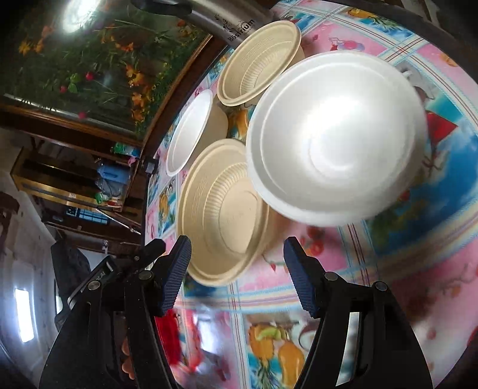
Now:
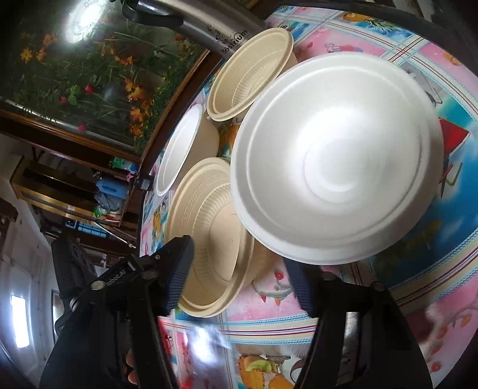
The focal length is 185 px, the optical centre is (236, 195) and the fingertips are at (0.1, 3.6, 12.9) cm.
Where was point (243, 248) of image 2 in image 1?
[258, 223]
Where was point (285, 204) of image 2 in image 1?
[295, 181]
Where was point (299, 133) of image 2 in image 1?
[306, 120]
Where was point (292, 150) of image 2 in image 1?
[299, 134]
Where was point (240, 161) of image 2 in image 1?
[254, 142]
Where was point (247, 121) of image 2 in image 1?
[259, 108]
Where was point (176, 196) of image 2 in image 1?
[189, 176]
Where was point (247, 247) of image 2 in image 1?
[261, 222]
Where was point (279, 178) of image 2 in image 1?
[289, 158]
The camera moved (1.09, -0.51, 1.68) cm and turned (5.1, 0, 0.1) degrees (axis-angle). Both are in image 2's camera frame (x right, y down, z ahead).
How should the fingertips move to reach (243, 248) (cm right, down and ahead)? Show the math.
In image 1: (258, 223)
Lens distortion: small
With the camera's turn undone = (258, 223) rotated by (-5.1, 0, -0.1) degrees = (258, 240)
Disparity in x = 258 − 243 = 15 px
Pixels from centre = 258 − 236 = 22 px
Depth = (focal length × move right − pixels from centre × move ahead) / disparity = (185 × 1.09 − 22 × 1.68) / 15 = (201.65 − 36.96) / 15 = 164.69 / 15 = 11.0 cm
Right of the camera = (x − centre x) × depth / focal length = (243 − 236) × 11.0 / 185 = 0.4 cm
Down from the camera = (y − centre y) × depth / focal length = (248 − 195) × 11.0 / 185 = 3.2 cm
Offset = (right, down, depth) − fingertips = (0.4, 3.2, 11.0) − (0.1, 3.6, 12.9) = (0.3, -0.4, -1.9) cm
Is that point where the fingertips would close? yes
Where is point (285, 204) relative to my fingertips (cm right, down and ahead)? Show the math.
In image 1: (295, 181)
Lens distortion: small
With the camera's turn undone = (295, 181) rotated by (-5.1, 0, -0.1) degrees = (295, 197)
Disparity in x = 295 − 285 = 10 px
Pixels from centre = 295 − 236 = 59 px
Depth = (focal length × move right − pixels from centre × move ahead) / disparity = (185 × 1.09 − 59 × 1.68) / 10 = (201.65 − 99.12) / 10 = 102.53 / 10 = 10.3 cm
Right of the camera = (x − centre x) × depth / focal length = (285 − 236) × 10.3 / 185 = 2.7 cm
Down from the camera = (y − centre y) × depth / focal length = (204 − 195) × 10.3 / 185 = 0.5 cm
Offset = (right, down, depth) − fingertips = (2.7, 0.5, 10.3) − (0.1, 3.6, 12.9) = (2.6, -3.1, -2.6) cm
Is that point where the fingertips would close? no
